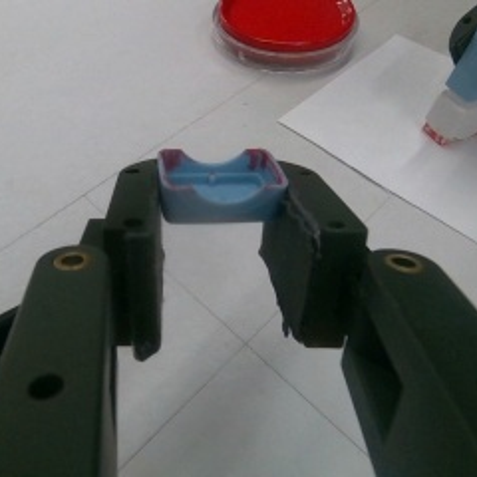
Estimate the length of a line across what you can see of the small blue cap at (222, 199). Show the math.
Real span ~ 1.2 cm
Edges: (222, 163), (222, 221)
Apparent span = 221 - 163 = 58 px
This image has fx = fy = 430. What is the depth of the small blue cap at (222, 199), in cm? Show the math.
Depth = focal length * real span / apparent span = 430 * 1.2 / 58 = 8.9 cm
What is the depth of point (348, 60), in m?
0.24
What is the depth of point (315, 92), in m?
0.22
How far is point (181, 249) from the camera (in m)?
0.17
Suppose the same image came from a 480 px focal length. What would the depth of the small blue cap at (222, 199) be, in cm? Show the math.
Depth = focal length * real span / apparent span = 480 * 1.2 / 58 = 9.9 cm
